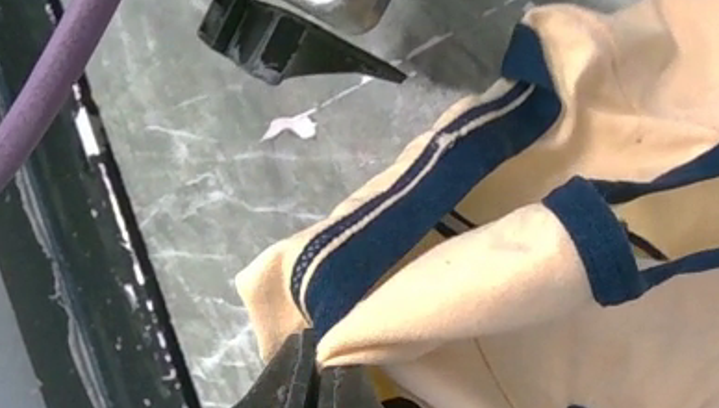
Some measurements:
What is the distance between the camera and the point at (x=525, y=93)? A rough figure will do.
0.20m.

I'm wondering how far the point at (x=176, y=334) is from the point at (x=525, y=93). A rough figure will do.
0.32m.

Depth reading at the point at (x=458, y=369)? A rough figure will do.
0.15m.

What's the length of the vector from the point at (x=47, y=210) to the point at (x=445, y=143)? A rough figure will do.
0.40m.

Looking at this photo, what's the depth of the point at (x=445, y=143)? A rough figure will do.
0.17m.

From where this photo was taken, how far away is the point at (x=176, y=334)? A rough figure will do.
0.46m.

What's the distance to the point at (x=49, y=223) from the camera position? A rough figure will do.
0.51m.

Between the point at (x=49, y=223) and the point at (x=458, y=369), what's the distance? A rough figure will do.
0.42m.

